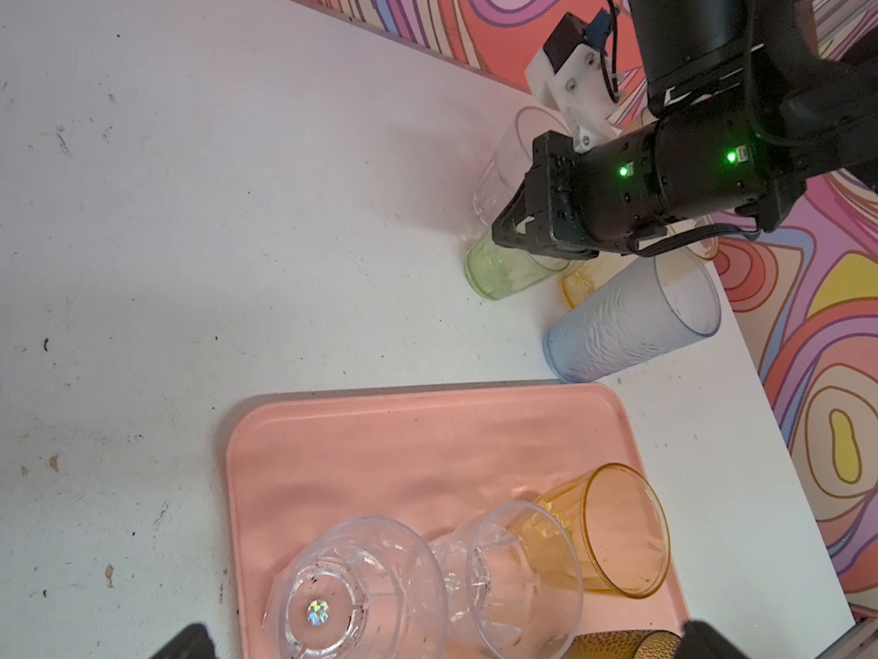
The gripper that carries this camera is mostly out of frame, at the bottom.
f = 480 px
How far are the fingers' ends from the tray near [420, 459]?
The straight-line distance between the gripper tips and the tray is 10.6 inches.
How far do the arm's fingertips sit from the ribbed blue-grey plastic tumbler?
The gap from the gripper tips to the ribbed blue-grey plastic tumbler is around 13.1 inches.
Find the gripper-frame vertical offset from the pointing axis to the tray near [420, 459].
The TCP, moving up or down in the tool frame to center on the tray near [420, 459], needs to go 4.9 inches down.
